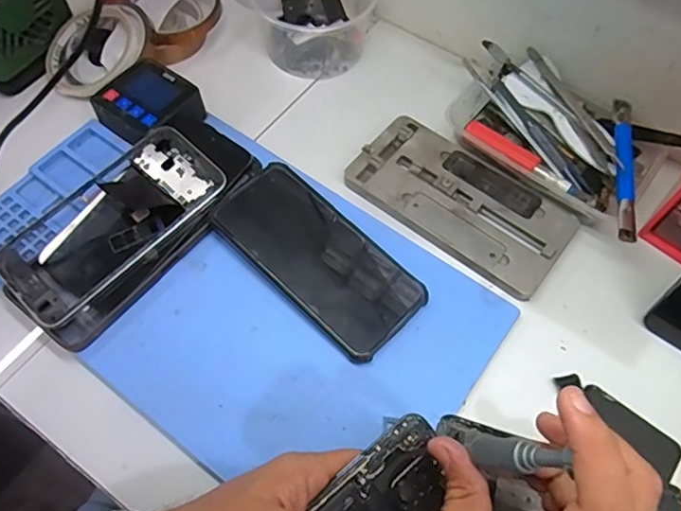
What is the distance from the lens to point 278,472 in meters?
0.293

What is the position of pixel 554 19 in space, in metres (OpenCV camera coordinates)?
(0.181, -0.200, 0.468)

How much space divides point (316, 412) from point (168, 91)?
0.296 meters

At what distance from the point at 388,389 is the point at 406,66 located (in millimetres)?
325

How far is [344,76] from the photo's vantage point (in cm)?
53.5

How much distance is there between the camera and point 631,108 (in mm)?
473

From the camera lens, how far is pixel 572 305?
424 millimetres

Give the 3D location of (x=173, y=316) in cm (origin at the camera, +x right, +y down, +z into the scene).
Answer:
(-12.0, 4.4, 39.7)

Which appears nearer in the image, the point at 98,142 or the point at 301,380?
the point at 301,380

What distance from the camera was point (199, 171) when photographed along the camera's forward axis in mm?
427

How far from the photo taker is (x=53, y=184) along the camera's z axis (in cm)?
44.9

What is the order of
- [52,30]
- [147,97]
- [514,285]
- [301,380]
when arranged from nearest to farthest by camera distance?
[301,380] → [514,285] → [147,97] → [52,30]

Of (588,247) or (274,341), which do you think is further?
(588,247)

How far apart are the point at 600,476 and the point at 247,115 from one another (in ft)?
1.347

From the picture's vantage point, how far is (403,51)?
558 mm

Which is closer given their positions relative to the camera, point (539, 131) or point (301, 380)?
point (301, 380)

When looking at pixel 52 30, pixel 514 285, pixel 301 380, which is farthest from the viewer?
pixel 52 30

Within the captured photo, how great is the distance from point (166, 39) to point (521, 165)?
1.143 ft

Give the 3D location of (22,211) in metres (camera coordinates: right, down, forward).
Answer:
(-0.251, -0.035, 0.434)

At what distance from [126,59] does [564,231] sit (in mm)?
402

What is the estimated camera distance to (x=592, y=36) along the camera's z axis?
0.454m

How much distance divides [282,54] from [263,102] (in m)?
0.057

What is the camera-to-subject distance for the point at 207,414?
0.366m
